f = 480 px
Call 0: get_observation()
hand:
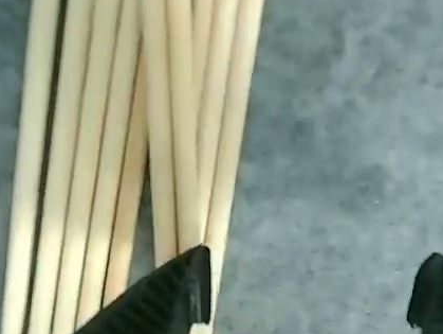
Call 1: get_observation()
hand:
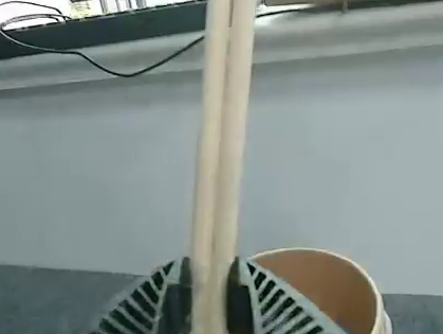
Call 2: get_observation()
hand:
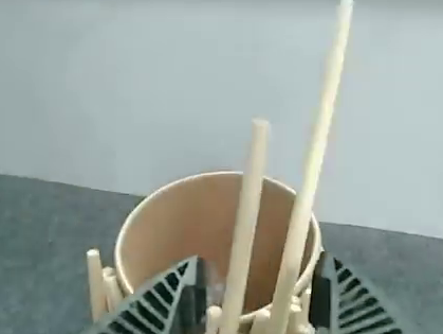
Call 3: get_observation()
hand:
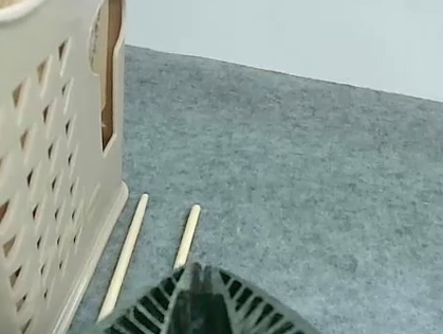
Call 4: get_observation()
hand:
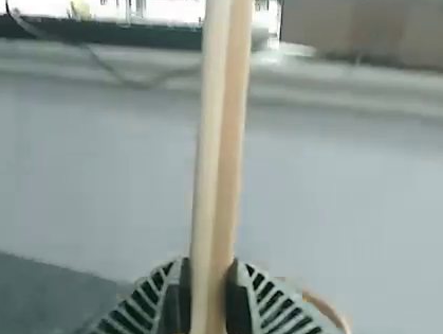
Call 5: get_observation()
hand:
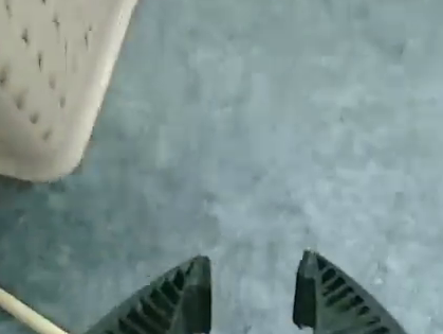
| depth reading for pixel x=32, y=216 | 213 millimeters. |
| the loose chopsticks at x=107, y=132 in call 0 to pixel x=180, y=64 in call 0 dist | 27 millimeters. |
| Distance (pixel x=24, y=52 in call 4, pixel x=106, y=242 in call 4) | 213 millimeters. |
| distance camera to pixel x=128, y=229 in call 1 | 560 millimeters. |
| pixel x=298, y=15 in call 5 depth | 256 millimeters. |
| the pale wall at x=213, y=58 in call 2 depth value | 416 millimeters. |
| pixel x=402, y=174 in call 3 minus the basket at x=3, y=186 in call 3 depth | 227 millimeters. |
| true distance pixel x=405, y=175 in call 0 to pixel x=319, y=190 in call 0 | 26 millimeters. |
